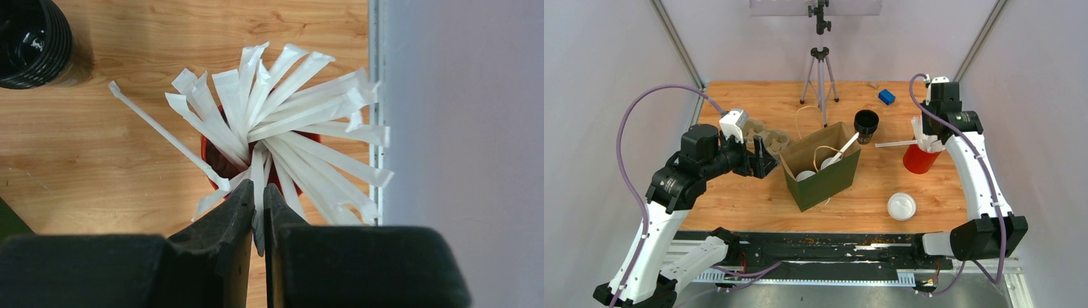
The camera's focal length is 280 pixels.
Operator: Guess how far the surface at 234,136 is from the lens.
Robot: about 18.5 cm
Operator: Depth reading at the surface at 57,182?
Robot: about 33.2 cm
Operator: what depth is the surface at 362,21 at
Robot: about 40.9 cm
